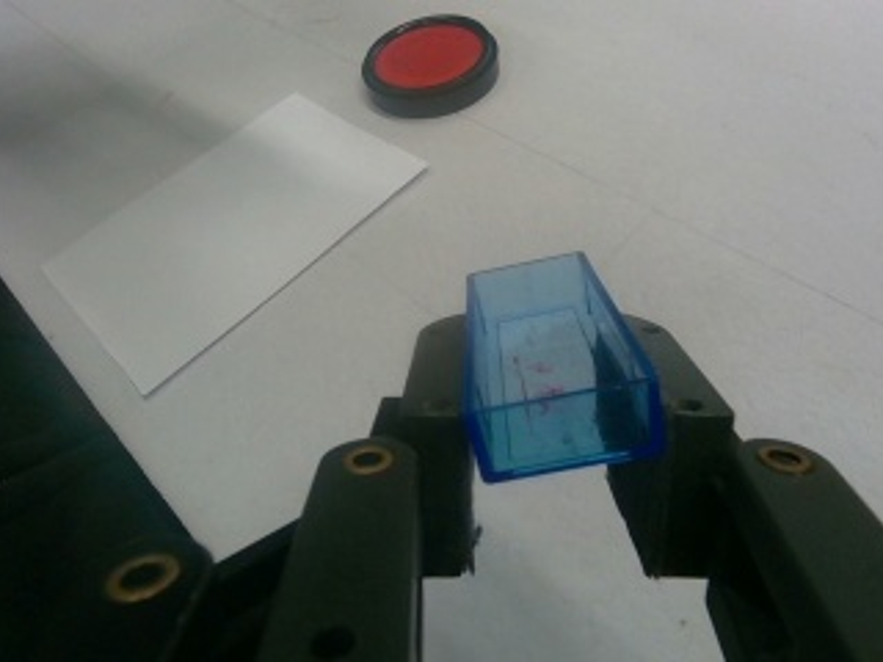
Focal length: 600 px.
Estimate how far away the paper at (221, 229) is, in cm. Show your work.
True size ≈ 14.6 cm
Edge pixels: (94, 331), (352, 127)
Apparent size = sqrt((352 - 94)^2 + (331 - 127)^2) = 329 px
Distance from the camera = focal length * true size / apparent size = 600 * 14.6 / 329 = 26.6 cm
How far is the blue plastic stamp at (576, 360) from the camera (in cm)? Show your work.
True size ≈ 2.3 cm
Edge pixels: (468, 378), (642, 350)
Apparent size = sqrt((642 - 468)^2 + (378 - 350)^2) = 176 px
Distance from the camera = focal length * true size / apparent size = 600 * 2.3 / 176 = 7.8 cm
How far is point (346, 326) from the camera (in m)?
0.226
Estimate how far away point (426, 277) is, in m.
0.235
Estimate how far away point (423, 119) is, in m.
0.291
